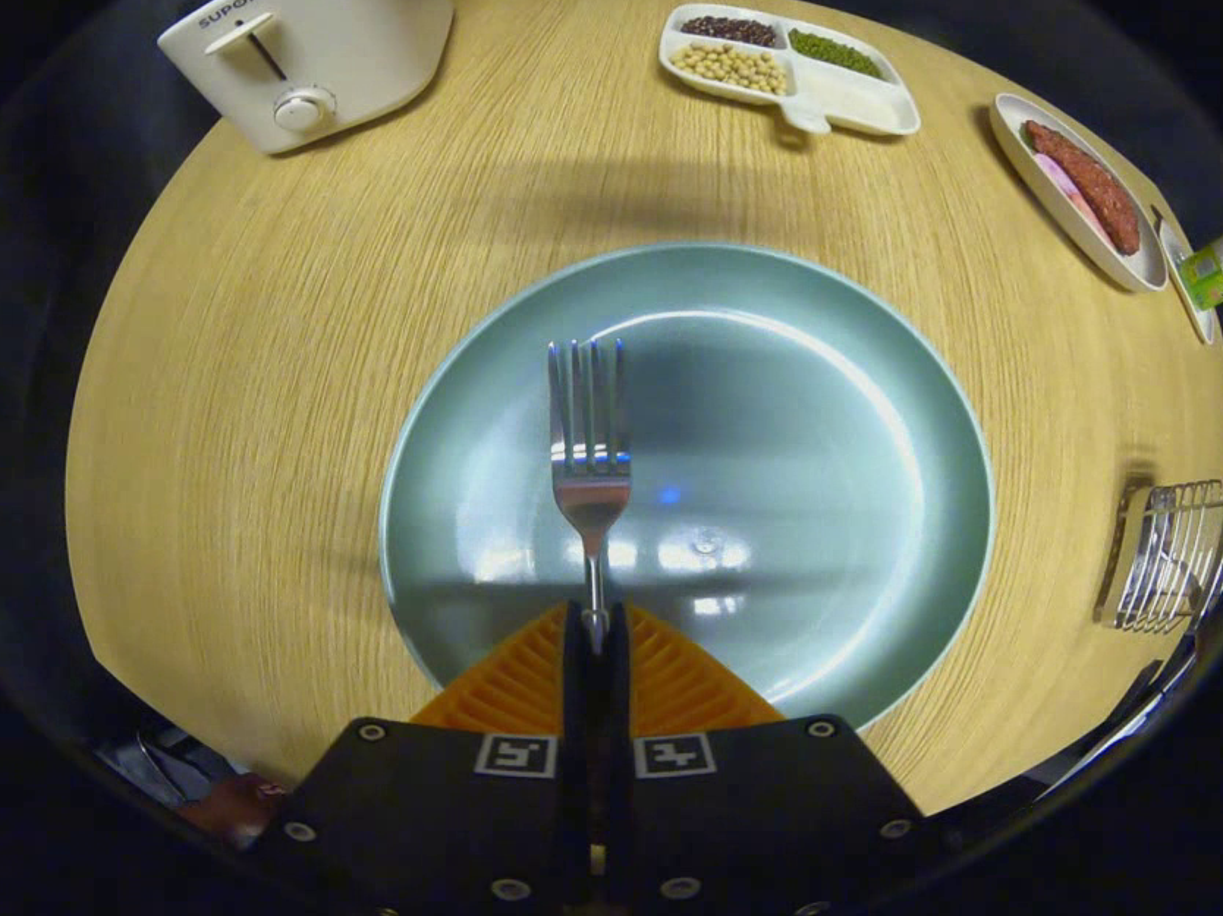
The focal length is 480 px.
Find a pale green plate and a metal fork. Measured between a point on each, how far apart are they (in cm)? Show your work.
Pale green plate: pixel (804, 526), depth: about 16.4 cm
Metal fork: pixel (590, 438), depth: about 15.6 cm
Gap across the image: about 8.8 cm
Depth gap = 16.4 - 15.6 = 0.8 cm
Total distance = sqrt(gap across the image^2 + depth gap^2) = sqrt(8.8^2 + 0.8^2) = 8.8 cm
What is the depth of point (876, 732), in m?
0.149
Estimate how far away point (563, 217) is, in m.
0.205
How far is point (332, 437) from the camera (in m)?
0.190
